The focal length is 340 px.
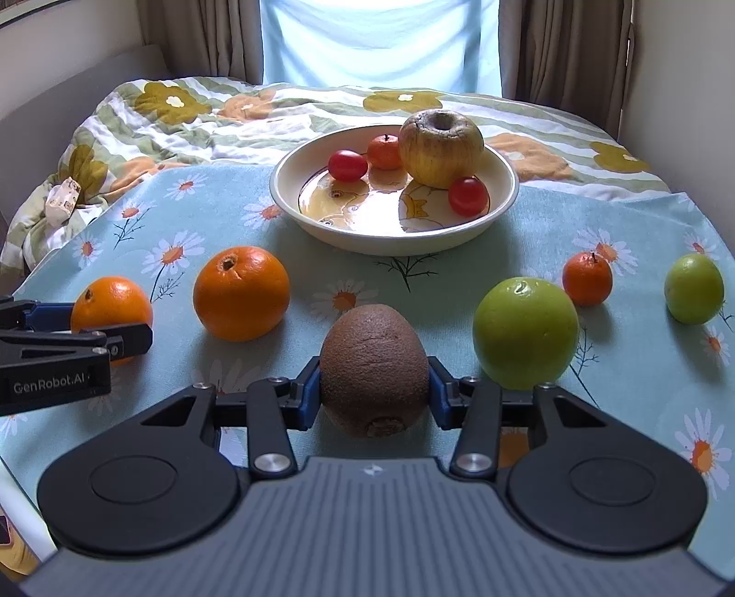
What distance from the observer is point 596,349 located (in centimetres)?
17.4

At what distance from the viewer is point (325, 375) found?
4.75 inches

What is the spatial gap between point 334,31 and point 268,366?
1.601 metres

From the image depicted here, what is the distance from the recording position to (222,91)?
1.212m

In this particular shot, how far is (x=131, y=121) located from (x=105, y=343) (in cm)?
119.7

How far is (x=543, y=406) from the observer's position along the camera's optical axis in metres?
0.075

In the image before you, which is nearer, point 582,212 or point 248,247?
point 248,247

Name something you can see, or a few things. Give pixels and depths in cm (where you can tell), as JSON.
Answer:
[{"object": "small tangerine", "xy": [384, 150], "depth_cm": 29.7}, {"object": "yellow apple", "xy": [441, 147], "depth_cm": 24.3}, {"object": "green apple", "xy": [526, 333], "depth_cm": 14.0}, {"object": "small green fruit", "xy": [694, 288]}, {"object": "daisy-print tablecloth", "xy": [285, 216]}, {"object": "kiwi", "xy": [375, 368], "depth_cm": 11.5}]

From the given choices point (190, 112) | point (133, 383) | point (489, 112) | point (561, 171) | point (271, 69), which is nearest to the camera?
point (133, 383)

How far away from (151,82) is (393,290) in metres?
1.388

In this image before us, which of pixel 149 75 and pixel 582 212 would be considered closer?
pixel 582 212

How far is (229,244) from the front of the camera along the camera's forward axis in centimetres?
25.8

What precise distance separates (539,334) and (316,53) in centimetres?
165.4

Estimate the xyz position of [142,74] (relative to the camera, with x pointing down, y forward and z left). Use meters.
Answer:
(-0.957, 1.081, 1.047)

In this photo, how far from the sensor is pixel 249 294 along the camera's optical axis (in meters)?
0.171

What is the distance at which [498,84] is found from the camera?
1.301m

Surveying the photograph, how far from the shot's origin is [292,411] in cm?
9.2

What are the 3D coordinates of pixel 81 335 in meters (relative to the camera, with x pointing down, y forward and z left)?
(0.024, 0.115, 0.134)
